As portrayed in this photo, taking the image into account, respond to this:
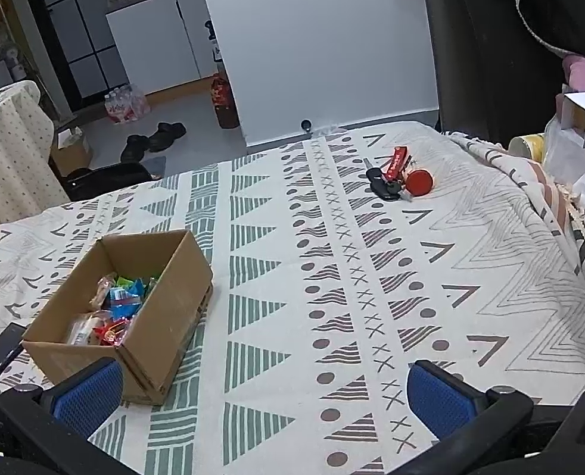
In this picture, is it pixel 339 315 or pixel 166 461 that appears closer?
pixel 166 461

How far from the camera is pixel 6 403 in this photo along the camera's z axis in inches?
2.76

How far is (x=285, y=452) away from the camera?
383mm

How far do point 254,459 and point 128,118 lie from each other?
9.017 feet

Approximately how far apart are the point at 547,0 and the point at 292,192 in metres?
0.616

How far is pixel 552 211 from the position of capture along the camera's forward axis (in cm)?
52.7

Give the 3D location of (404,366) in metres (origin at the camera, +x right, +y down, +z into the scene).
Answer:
(0.116, 0.131, 0.431)

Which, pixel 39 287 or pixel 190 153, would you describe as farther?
pixel 190 153

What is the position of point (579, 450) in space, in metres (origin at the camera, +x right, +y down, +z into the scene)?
(0.050, 0.035, 0.057)

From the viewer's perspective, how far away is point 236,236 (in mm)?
691

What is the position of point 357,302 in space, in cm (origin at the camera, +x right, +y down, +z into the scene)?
(7.8, 7.7, 52.5)

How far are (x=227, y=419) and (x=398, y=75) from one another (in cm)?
166.4

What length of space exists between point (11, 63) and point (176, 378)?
3321 mm

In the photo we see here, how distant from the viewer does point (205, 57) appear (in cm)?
279.0

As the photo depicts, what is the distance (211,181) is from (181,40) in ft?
7.463

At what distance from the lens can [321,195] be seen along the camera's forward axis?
2.386ft

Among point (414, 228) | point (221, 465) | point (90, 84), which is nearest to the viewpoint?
point (221, 465)

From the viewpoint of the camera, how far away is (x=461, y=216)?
59.5 centimetres

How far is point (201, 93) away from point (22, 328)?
2497 millimetres

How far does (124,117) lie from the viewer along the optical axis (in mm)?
2711

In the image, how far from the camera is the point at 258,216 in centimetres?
71.8

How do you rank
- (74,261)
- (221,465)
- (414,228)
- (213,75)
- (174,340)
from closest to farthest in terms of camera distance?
1. (221,465)
2. (174,340)
3. (414,228)
4. (74,261)
5. (213,75)

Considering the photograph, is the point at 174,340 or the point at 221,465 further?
the point at 174,340
